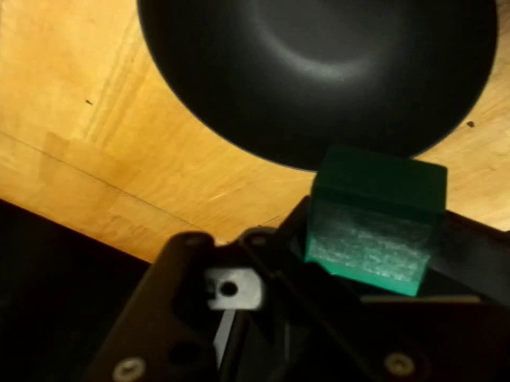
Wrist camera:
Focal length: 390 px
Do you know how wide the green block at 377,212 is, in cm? 4.1 centimetres
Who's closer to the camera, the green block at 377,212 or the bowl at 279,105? the green block
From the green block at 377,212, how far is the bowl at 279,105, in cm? 18.1 centimetres
